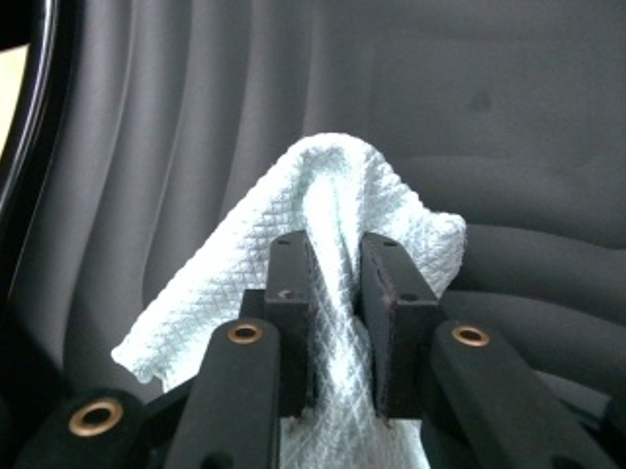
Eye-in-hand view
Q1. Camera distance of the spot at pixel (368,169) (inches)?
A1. roughly 4.7 inches

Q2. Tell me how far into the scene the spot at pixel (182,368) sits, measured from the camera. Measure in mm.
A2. roughly 124 millimetres

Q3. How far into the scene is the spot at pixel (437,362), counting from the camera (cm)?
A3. roughly 7.1 centimetres

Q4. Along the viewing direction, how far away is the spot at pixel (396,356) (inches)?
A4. roughly 3.1 inches

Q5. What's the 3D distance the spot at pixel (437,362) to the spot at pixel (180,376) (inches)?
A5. roughly 3.3 inches

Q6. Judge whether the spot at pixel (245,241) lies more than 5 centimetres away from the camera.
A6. yes

